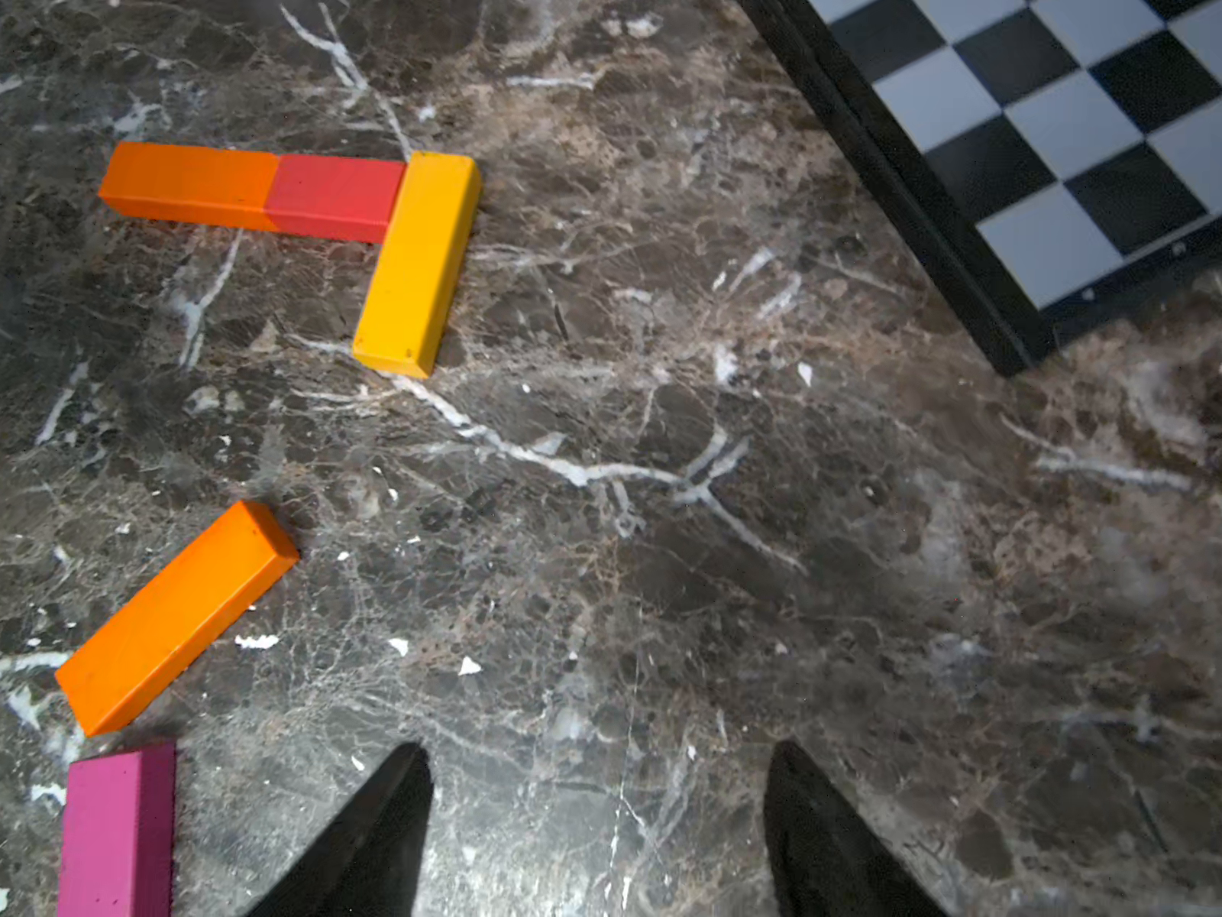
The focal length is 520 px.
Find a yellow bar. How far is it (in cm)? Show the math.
Pixel: (416, 263)
Endpoints: (388, 372), (453, 155)
Size in pixels = √((453 − 388)² + (372 − 155)²) = 227 px
Physical size ≈ 9.4 cm
Depth = focal length × physical size ÷ size in pixels = 520 × 9.4 ÷ 227 = 21.5 cm
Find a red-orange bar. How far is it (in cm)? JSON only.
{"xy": [333, 199], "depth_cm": 22.4}
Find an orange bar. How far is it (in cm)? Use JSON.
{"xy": [192, 186], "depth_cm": 23.5}
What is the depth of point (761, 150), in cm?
22.4
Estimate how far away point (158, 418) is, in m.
0.227
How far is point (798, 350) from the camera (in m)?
0.203
